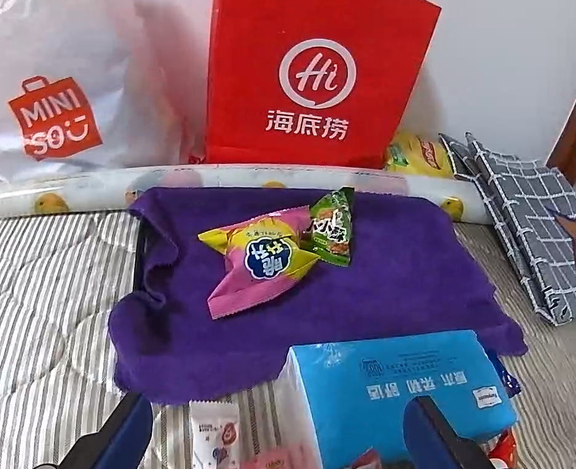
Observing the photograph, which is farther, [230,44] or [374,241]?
[374,241]

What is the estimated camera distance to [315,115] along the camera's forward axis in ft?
1.39

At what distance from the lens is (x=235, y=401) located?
249 mm

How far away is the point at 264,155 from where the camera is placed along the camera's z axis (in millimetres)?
451

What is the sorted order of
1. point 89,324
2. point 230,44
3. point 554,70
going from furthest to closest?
point 554,70
point 230,44
point 89,324

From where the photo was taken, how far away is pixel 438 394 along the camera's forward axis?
0.698 ft

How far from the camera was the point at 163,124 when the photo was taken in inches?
15.68

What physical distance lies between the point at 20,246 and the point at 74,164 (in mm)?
105

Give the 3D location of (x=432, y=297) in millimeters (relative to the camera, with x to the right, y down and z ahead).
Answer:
(148, 61, 364)

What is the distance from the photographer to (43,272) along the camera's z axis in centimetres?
30.7

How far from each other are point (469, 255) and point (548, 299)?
0.412 ft

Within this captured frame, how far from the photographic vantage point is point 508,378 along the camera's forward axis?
287 millimetres

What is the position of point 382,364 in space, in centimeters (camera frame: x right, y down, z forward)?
(6.1, 8.1, 22.5)

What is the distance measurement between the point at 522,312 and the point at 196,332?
371 millimetres

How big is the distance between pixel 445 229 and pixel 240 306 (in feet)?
0.88

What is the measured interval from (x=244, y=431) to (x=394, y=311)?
18.2cm

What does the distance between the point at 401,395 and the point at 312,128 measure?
0.32 metres

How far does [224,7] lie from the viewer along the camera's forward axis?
323 mm

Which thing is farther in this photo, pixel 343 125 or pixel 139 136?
pixel 343 125

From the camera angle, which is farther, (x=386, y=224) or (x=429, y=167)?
(x=429, y=167)

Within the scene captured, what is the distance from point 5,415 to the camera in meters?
0.20

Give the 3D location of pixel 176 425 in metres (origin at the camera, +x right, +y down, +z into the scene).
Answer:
(-0.077, 0.128, 0.226)

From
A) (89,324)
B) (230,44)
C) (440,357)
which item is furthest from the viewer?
(230,44)
